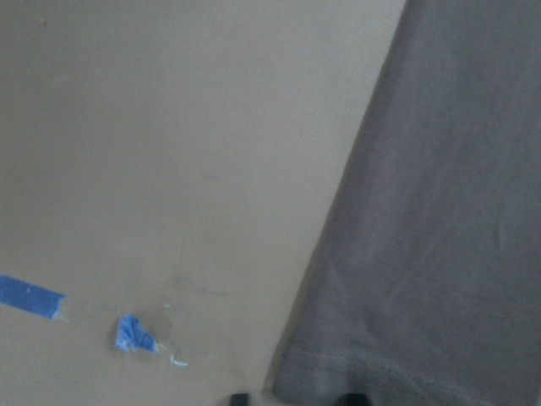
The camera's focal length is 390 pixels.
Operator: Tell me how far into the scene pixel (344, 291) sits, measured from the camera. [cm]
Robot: 15.3 centimeters
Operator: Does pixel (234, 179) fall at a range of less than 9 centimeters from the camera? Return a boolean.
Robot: False
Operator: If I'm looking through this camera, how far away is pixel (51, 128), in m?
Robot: 0.142 meters
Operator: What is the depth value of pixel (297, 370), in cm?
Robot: 15.4 centimeters
